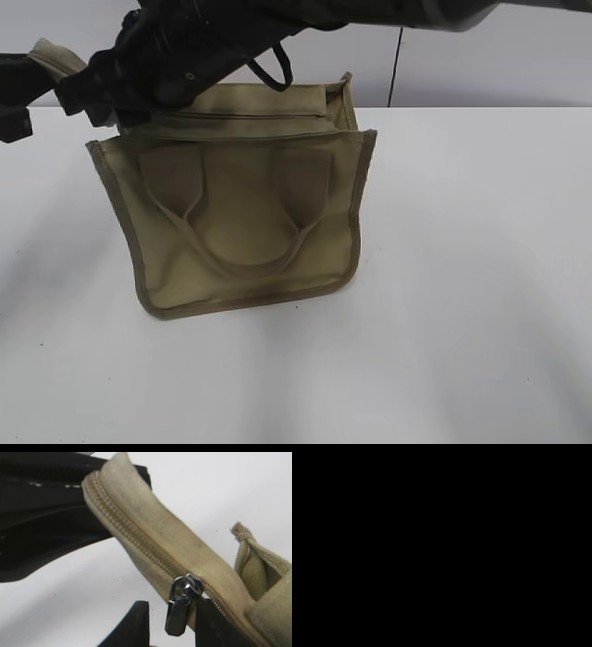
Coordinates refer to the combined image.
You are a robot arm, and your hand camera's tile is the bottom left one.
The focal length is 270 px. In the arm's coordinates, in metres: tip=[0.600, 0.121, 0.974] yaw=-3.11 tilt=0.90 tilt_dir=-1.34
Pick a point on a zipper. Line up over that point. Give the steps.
Zipper: pixel (137, 542)
Where the gripper would land: (173, 621)
Gap right in the picture ≈ -0.006 m
Gap up in the picture ≈ 0.023 m
Picture right, in the arm's axes = (cos(yaw), sin(yaw)) = (cos(-3.11), sin(-3.11)) = (-1.000, -0.032)
Picture up, in the arm's axes = (-sin(yaw), cos(yaw)) = (0.032, -1.000)
Move = gap right * picture right + gap up * picture up = -0.006 * (-1.000, -0.032) + 0.023 * (0.032, -1.000) = (0.007, -0.023) m
Target = tip + move = (0.600, 0.121) + (0.007, -0.023) = (0.607, 0.098) m
Distance to move = sqrt(0.007^2 + (-0.023)^2) = 0.024 m
Lined up before the move (within 0.02 m)? 0.024 >= 0.02, so no
